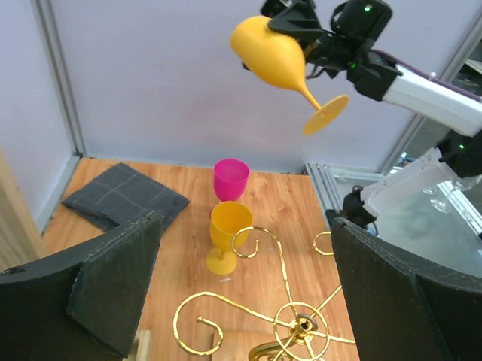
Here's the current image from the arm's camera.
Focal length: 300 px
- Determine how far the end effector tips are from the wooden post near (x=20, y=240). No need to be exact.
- 24 centimeters
